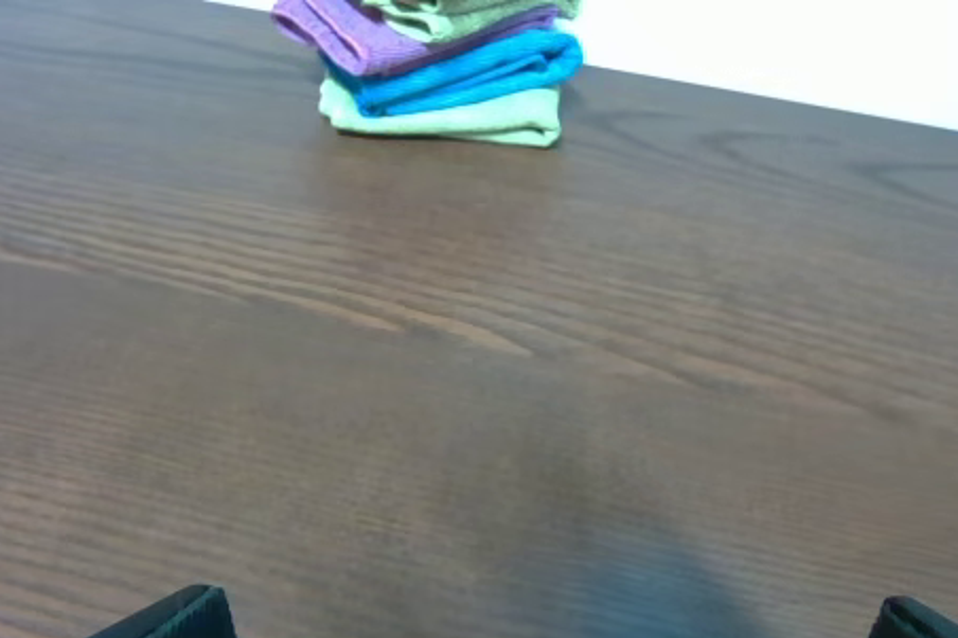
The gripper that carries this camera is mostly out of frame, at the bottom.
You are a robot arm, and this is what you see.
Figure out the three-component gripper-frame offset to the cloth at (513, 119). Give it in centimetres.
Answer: 2.2 centimeters to the left; 2.9 centimeters up; 40.4 centimeters forward
